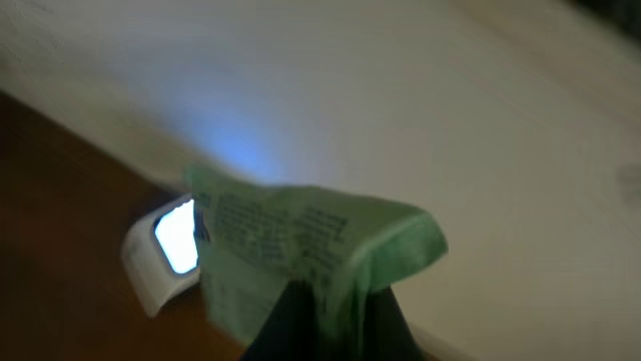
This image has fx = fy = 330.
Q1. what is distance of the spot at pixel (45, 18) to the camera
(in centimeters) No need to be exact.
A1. 33 cm

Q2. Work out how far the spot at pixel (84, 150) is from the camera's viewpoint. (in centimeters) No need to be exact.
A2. 44 cm

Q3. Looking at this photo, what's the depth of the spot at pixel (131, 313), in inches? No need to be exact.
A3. 14 in

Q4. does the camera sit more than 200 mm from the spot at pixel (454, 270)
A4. yes

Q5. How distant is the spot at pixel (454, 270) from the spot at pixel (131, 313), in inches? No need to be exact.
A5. 14 in

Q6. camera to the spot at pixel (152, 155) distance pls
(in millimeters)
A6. 412 mm

